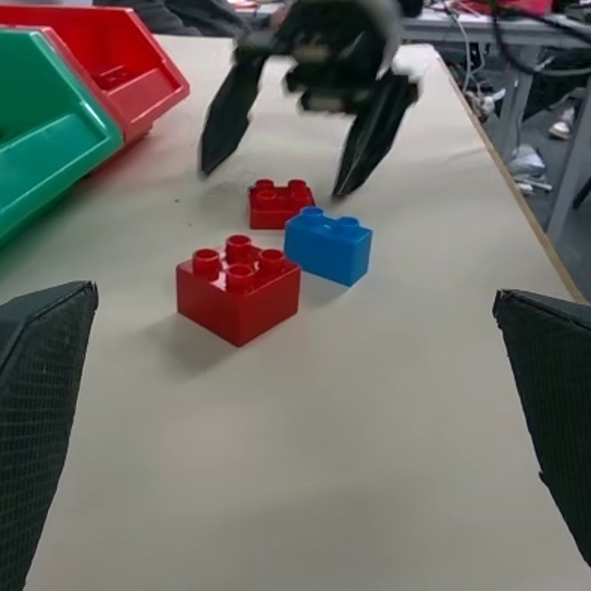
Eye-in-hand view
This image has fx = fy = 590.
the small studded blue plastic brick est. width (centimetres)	2.4
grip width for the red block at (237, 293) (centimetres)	4.1
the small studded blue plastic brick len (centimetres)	3.6
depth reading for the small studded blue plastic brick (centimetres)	24.0
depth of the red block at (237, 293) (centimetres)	19.9
